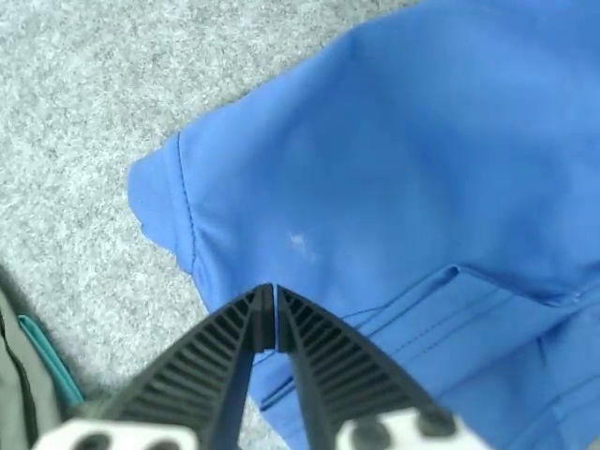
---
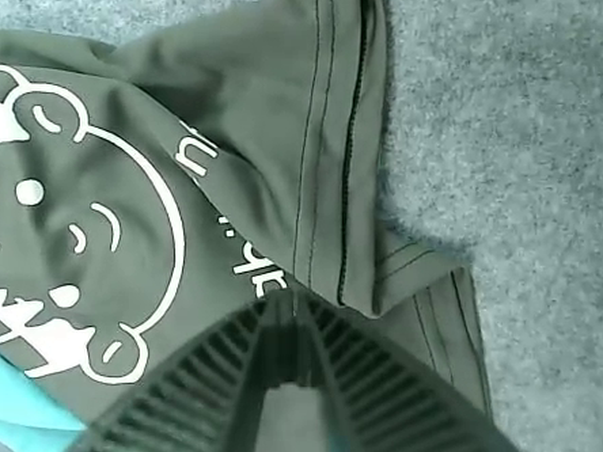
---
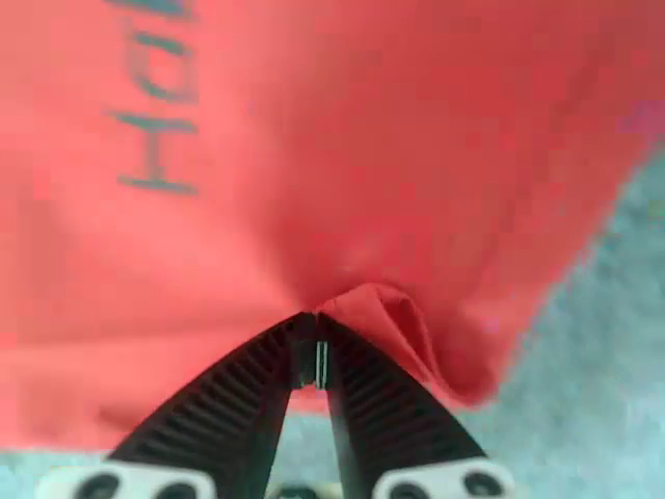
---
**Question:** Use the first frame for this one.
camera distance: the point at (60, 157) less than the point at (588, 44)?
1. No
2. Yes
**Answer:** 1.

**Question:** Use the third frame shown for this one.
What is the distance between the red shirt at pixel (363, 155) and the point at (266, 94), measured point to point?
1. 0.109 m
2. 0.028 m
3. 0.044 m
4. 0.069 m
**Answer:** 2.

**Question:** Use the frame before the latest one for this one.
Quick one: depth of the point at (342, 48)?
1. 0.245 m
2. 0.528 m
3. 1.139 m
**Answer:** 1.

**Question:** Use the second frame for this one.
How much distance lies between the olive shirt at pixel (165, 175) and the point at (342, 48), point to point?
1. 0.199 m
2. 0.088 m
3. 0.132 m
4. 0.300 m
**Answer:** 2.

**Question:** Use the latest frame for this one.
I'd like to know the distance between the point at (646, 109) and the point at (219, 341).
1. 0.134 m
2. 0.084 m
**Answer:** 1.

